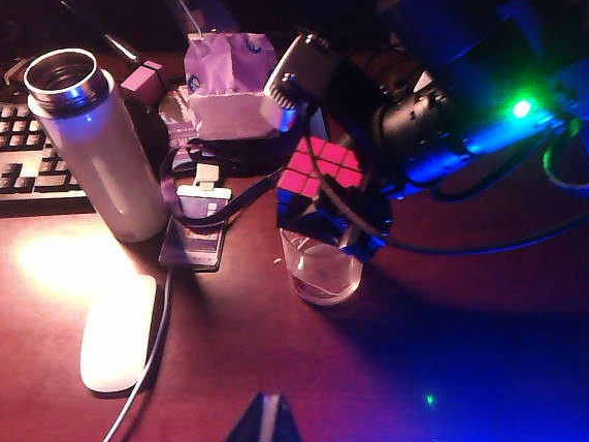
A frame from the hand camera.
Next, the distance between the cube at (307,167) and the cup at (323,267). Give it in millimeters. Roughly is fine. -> 99
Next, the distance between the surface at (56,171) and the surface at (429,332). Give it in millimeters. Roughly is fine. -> 442
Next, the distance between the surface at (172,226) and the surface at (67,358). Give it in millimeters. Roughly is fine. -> 160
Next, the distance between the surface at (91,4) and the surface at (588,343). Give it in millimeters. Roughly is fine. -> 796
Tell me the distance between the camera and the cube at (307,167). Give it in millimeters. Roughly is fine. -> 354
